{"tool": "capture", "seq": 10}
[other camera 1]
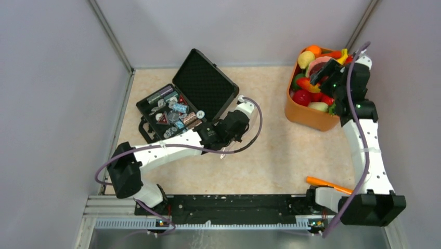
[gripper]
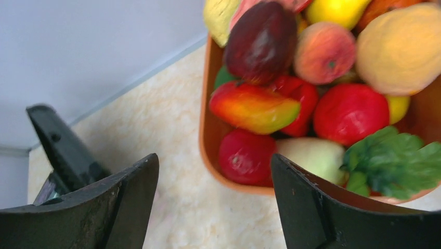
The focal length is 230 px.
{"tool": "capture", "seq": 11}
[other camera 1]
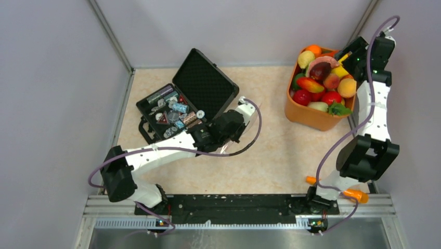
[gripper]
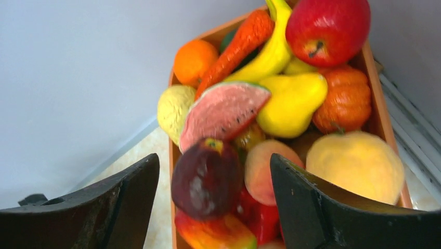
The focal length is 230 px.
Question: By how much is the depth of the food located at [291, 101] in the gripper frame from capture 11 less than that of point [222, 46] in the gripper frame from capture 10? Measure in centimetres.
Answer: 13.3

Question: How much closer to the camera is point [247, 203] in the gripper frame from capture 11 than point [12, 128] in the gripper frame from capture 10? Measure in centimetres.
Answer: 45.8

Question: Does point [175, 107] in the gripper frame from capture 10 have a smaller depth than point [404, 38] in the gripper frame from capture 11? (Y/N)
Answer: N.

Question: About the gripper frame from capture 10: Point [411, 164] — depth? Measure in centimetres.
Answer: 20.9

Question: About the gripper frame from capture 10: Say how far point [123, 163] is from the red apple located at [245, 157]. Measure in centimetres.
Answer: 46.0

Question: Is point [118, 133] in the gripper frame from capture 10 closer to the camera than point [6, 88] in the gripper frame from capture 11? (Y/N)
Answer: N.

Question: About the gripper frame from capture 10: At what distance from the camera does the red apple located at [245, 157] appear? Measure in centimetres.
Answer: 26.1

